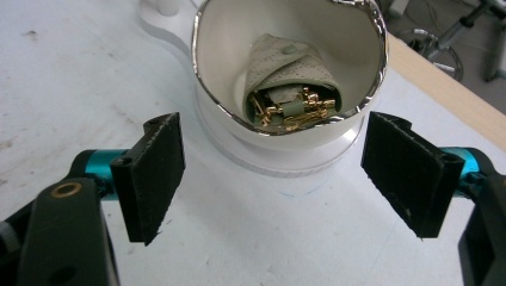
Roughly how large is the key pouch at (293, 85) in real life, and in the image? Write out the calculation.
Real size ≈ 5.6 cm
Edge pixels: (246, 80), (338, 91)
Size in the image = √((338 − 246)² + (91 − 80)²) = 93 px
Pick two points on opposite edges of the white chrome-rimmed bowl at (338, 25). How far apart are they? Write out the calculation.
Real size ≈ 11.6 cm
Edge pixels: (197, 75), (383, 75)
Size in the image = 383 − 197 = 186 px
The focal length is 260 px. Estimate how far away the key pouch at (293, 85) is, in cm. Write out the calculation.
Depth = focal length × real size ÷ size in the image = 260 × 5.6 ÷ 93 = 15.7 cm
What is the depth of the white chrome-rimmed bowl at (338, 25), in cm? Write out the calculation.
Depth = focal length × real size ÷ size in the image = 260 × 11.6 ÷ 186 = 16.2 cm
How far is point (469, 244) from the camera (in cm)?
6.7
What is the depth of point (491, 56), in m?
1.248
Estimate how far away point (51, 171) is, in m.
0.199
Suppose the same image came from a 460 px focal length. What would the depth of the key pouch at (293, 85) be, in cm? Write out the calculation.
Depth = focal length × real size ÷ size in the image = 460 × 5.6 ÷ 93 = 27.7 cm
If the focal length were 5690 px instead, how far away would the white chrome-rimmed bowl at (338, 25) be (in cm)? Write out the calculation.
Depth = focal length × real size ÷ size in the image = 5690 × 11.6 ÷ 186 = 354.9 cm
